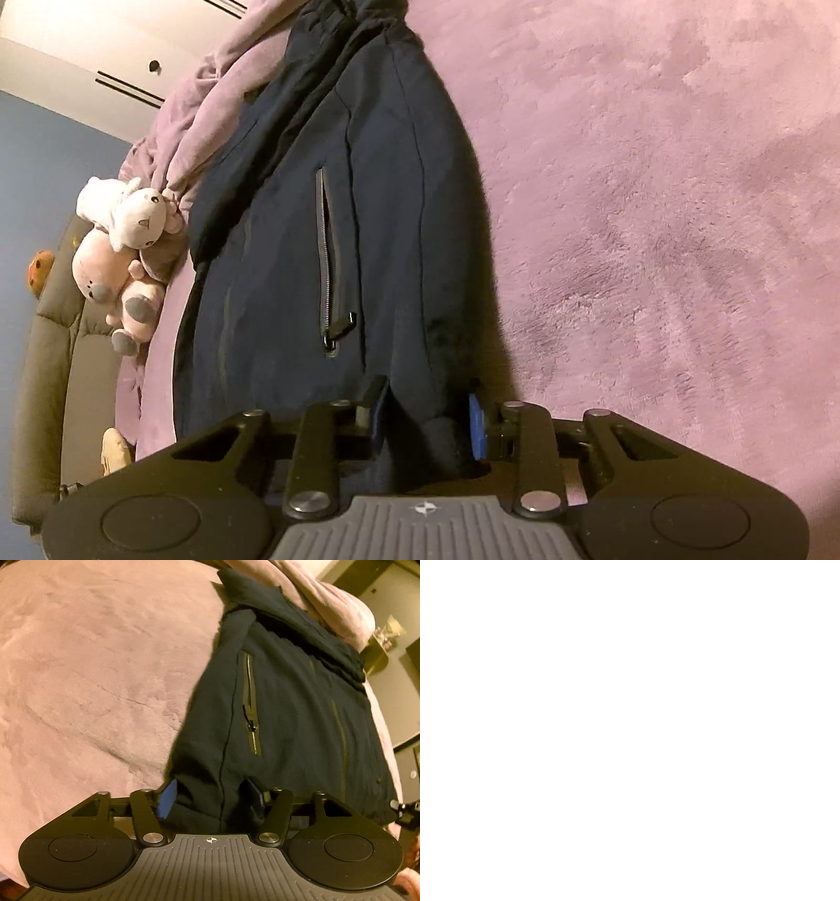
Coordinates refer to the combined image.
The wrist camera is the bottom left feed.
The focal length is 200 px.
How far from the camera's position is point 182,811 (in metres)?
0.126

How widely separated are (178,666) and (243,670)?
76mm

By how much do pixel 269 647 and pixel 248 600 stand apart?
129mm

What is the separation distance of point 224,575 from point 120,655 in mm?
380

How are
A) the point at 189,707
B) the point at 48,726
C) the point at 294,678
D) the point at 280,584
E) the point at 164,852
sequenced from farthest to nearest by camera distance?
the point at 280,584, the point at 294,678, the point at 189,707, the point at 48,726, the point at 164,852

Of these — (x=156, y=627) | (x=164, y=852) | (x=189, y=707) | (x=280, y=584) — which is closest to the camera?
(x=164, y=852)

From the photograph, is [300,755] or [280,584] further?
[280,584]

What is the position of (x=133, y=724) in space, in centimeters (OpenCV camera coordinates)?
(-6.8, -0.6, 16.4)

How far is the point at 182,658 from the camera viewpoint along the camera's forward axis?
222 millimetres

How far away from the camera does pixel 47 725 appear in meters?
0.128

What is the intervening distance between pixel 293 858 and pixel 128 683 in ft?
0.626

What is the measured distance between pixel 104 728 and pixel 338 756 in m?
0.287

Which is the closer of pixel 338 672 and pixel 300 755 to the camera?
pixel 300 755

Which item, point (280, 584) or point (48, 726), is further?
point (280, 584)

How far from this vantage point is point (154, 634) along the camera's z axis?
22.3 centimetres

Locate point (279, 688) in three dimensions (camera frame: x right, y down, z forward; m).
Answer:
(0.094, -0.058, 0.249)

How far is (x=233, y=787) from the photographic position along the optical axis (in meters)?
0.139

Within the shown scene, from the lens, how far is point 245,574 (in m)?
0.522

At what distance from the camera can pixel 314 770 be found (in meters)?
0.199

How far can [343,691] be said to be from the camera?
36.9 cm

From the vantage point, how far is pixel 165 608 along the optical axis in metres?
0.261

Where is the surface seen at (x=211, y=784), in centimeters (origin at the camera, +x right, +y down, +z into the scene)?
(0.1, 3.7, 13.4)

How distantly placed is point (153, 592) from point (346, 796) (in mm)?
462
